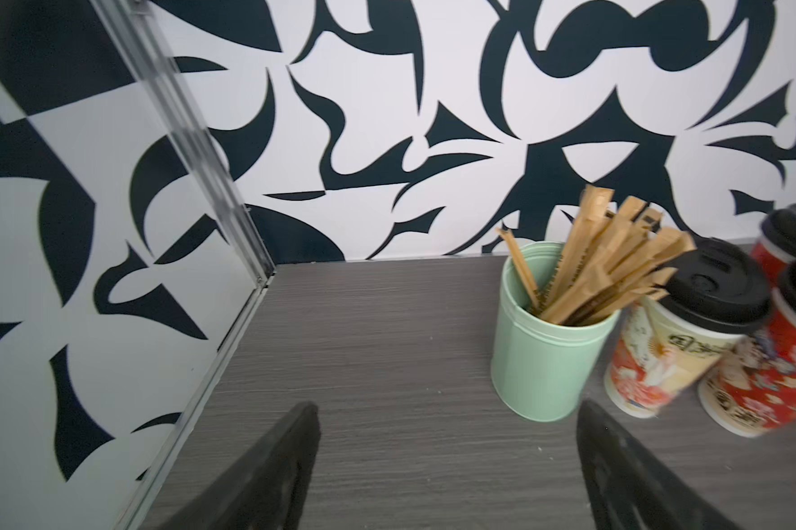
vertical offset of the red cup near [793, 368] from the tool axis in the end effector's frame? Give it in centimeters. 10.4 cm down
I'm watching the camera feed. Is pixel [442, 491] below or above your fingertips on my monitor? Below
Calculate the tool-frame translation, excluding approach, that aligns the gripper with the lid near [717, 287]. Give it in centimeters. 20.2 cm to the right, then 3.4 cm down
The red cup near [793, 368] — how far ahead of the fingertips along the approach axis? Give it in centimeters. 11.6 cm
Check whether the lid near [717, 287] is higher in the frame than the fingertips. Yes
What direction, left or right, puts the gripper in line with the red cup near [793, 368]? Right
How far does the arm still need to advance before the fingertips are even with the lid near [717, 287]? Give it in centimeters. 12.1 cm
